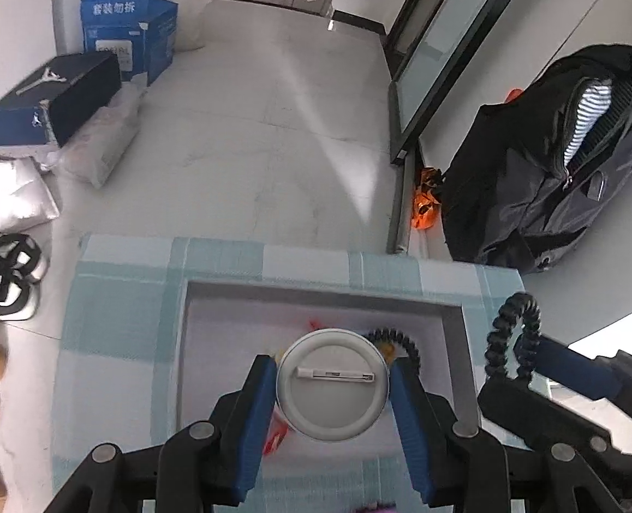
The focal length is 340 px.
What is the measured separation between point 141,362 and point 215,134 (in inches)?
34.82

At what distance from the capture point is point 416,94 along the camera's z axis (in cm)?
105.8

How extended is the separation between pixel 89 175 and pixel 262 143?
1.671 feet

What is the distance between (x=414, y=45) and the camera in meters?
1.151

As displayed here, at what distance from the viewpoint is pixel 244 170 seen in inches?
35.23

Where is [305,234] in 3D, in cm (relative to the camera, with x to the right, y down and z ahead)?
(-2.7, -5.4, 83.7)

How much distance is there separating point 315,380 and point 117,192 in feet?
2.735

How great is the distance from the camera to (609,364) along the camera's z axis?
0.107 metres

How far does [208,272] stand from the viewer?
9.64 inches

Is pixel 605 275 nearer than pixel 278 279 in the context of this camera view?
No

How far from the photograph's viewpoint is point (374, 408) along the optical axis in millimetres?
110

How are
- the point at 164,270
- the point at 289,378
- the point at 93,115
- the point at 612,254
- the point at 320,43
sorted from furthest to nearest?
the point at 320,43 → the point at 93,115 → the point at 612,254 → the point at 164,270 → the point at 289,378

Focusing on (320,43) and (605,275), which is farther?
(320,43)

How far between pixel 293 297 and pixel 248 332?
0.052m

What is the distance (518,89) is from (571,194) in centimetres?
39.4

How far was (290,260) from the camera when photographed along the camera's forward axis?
270 millimetres

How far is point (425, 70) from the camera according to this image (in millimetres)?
1022

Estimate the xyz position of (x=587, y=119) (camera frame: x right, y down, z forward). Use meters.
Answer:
(0.315, -0.172, 0.276)

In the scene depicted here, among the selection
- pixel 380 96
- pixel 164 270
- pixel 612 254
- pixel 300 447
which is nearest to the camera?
pixel 300 447

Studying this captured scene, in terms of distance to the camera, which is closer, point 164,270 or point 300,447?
point 300,447

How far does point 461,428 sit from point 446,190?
0.593 meters

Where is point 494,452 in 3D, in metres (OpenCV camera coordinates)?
(0.041, 0.045, 0.060)

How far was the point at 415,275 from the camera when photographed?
11.73 inches
